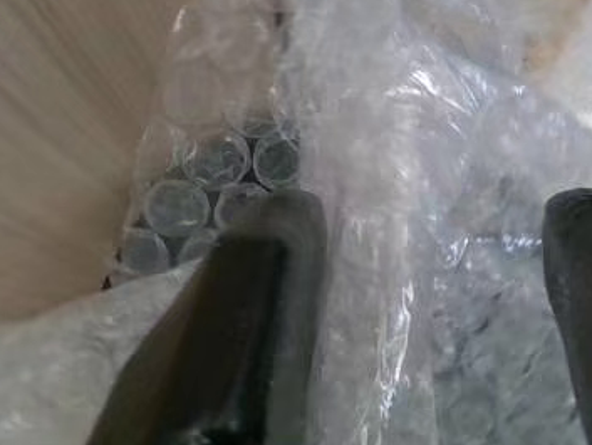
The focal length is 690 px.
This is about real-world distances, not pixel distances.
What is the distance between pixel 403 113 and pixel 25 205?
1.194 feet

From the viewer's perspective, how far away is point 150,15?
12.68 inches

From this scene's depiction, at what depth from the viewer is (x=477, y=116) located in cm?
12.7

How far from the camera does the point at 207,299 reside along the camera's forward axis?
7.0 centimetres

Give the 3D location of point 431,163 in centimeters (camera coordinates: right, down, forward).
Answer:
(2.4, -1.1, 12.0)

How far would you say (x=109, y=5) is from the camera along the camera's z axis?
307 millimetres

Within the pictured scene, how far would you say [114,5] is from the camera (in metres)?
0.31

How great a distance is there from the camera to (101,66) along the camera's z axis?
0.34m

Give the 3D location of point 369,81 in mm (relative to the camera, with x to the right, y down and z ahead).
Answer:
(13, -25, 120)

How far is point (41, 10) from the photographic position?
296mm

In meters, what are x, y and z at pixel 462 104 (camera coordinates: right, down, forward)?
(0.031, -0.022, 0.122)

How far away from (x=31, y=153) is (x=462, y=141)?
0.31 m

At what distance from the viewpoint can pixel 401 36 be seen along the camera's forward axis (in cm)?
11.9

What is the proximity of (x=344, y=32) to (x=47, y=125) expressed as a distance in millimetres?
280

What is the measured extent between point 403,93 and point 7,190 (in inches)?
13.56

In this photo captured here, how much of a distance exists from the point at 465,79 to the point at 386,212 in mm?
30

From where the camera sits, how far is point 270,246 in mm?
76
